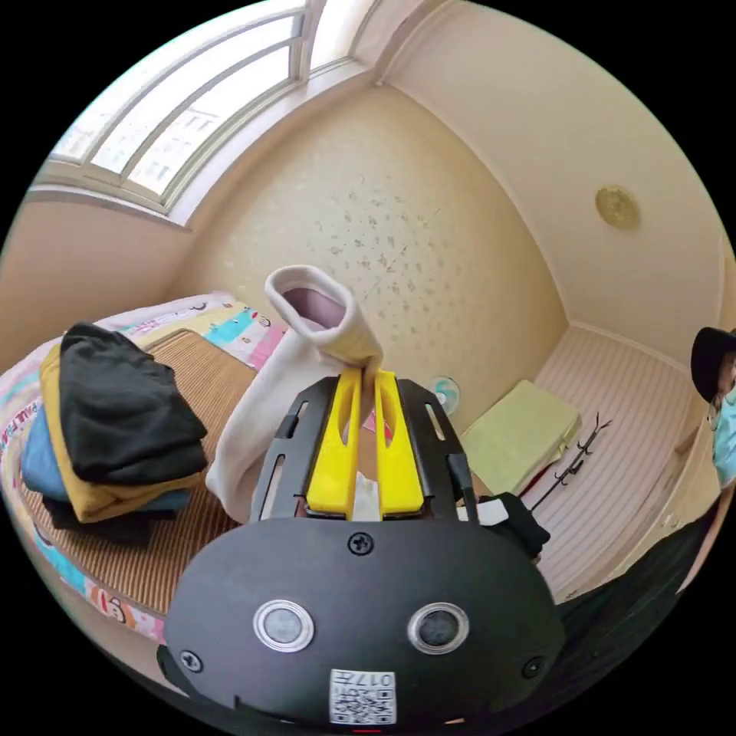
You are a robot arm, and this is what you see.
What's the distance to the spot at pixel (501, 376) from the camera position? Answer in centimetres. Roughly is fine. 233 centimetres or so.
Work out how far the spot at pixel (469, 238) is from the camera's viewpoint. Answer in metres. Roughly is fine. 1.70 metres from the camera.
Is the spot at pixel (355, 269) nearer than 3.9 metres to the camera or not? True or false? True.
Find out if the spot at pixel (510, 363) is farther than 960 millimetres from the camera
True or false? True.
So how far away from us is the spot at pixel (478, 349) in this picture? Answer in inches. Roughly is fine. It's about 83 inches away.
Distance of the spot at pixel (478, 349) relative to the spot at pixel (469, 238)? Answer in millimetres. roughly 1114 millimetres
